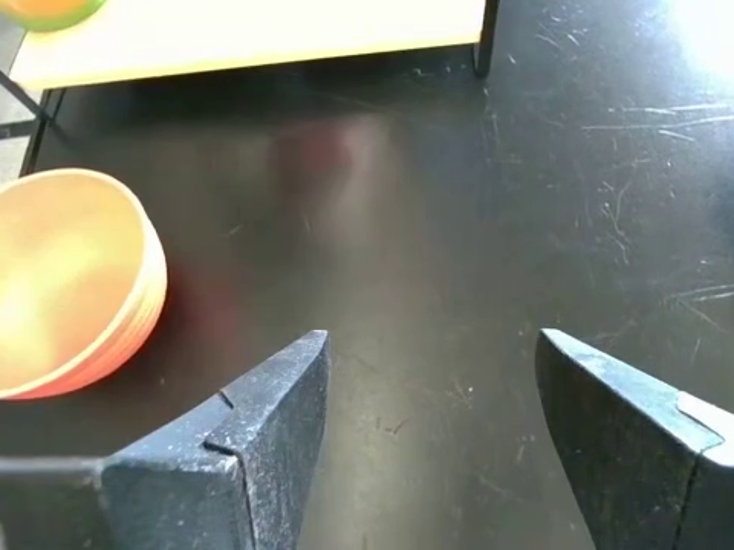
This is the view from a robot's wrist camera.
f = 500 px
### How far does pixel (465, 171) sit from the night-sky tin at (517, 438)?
I can't tell, because I don't see any night-sky tin.

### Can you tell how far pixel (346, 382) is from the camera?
0.32 metres.

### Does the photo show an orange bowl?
Yes.

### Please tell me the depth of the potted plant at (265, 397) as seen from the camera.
I can't see the potted plant here.

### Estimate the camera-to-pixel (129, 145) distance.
0.44 metres.

